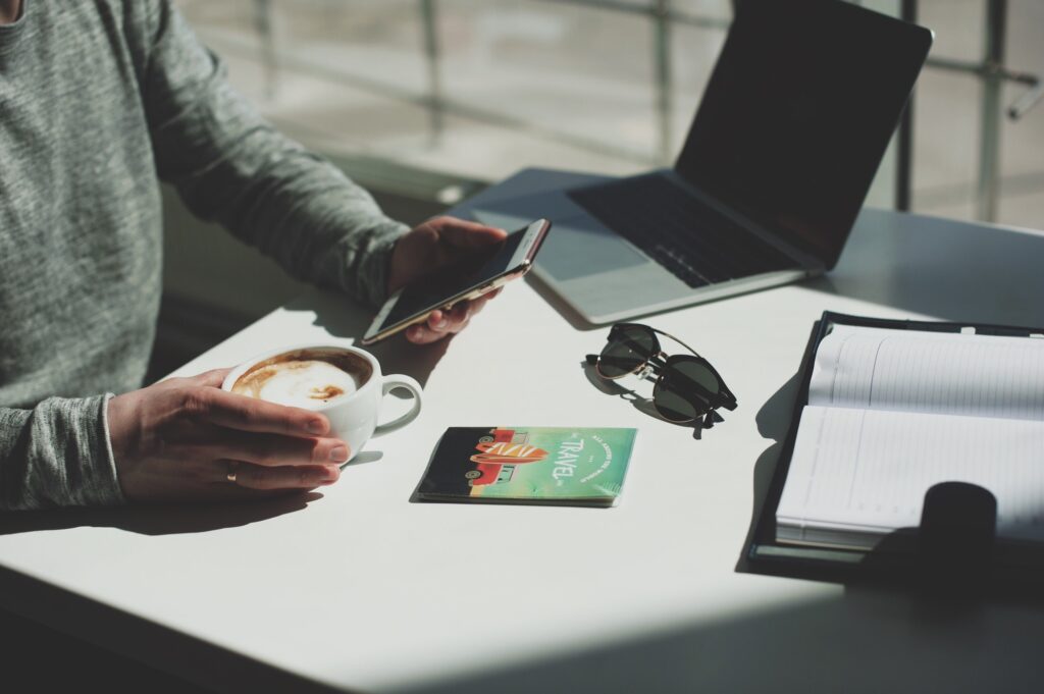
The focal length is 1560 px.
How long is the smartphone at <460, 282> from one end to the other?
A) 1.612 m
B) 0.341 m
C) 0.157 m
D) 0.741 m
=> C) 0.157 m
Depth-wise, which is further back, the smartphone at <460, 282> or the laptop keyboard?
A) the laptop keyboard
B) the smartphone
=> A) the laptop keyboard
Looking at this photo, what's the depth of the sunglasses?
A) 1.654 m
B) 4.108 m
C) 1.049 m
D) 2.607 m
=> C) 1.049 m
